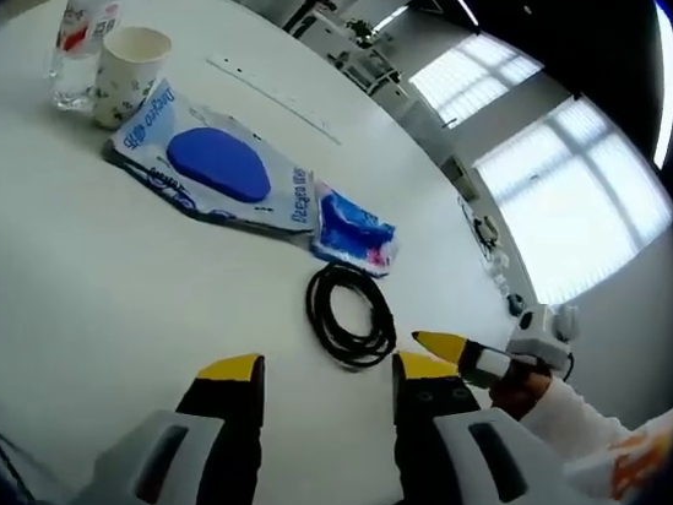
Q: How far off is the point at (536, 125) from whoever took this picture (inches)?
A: 74.8 in
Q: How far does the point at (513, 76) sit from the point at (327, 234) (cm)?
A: 366.7 cm
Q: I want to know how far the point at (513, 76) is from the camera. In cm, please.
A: 213.9 cm
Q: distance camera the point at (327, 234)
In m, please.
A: 0.287 m
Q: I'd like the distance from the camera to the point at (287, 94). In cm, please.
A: 40.4 cm
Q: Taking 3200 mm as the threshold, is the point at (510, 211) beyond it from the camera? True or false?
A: False
